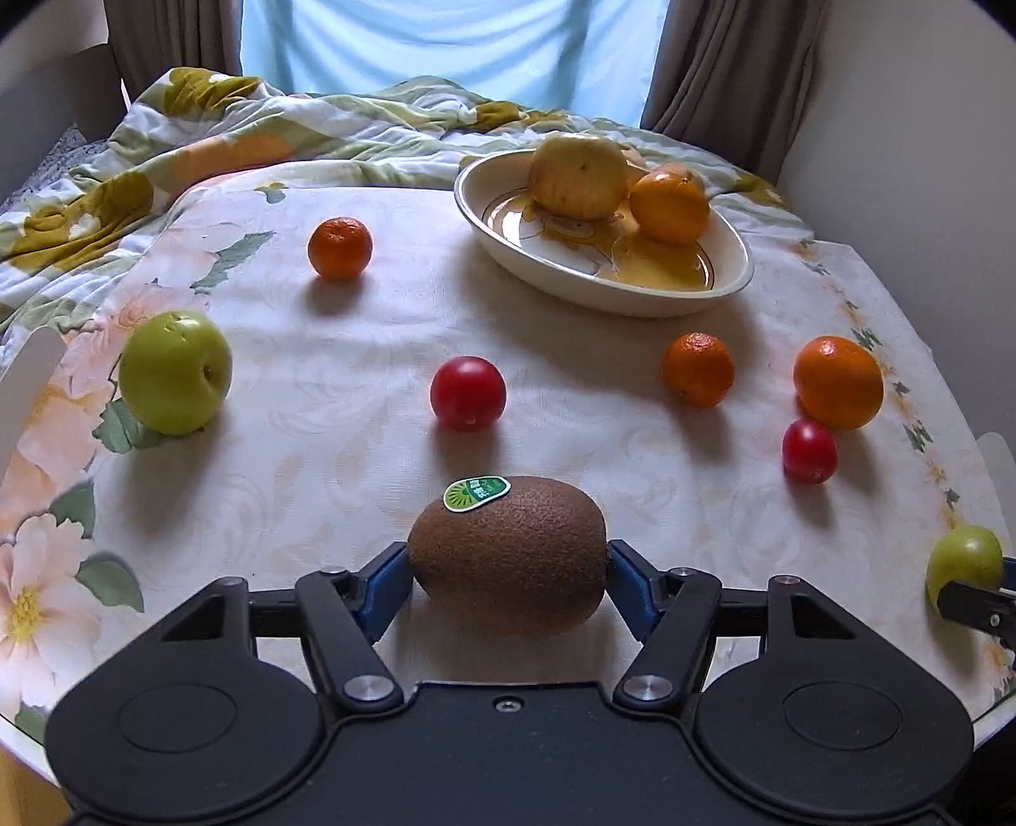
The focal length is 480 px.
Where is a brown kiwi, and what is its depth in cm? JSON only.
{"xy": [508, 556], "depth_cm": 12.2}
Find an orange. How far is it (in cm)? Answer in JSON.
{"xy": [670, 207], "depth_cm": 27.6}
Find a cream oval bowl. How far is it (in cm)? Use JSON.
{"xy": [508, 255], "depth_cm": 23.1}
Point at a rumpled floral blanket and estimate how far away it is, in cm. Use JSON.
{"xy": [254, 140], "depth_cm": 63.8}
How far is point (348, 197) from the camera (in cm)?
30.9
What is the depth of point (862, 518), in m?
0.199
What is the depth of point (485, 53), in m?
1.075
